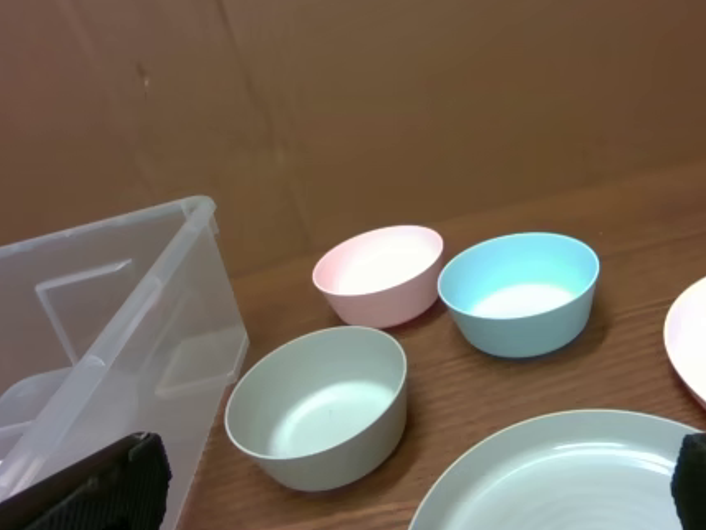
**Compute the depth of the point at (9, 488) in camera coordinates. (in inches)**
Roughly 8 in from the viewpoint.

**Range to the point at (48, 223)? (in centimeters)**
64 cm or so.

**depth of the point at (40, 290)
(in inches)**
Roughly 20 in from the viewpoint.

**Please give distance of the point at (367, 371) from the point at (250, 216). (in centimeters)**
About 31 cm apart.

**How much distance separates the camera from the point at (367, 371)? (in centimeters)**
The point at (367, 371) sits about 39 cm away.

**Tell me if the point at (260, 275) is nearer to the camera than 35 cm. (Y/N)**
N.

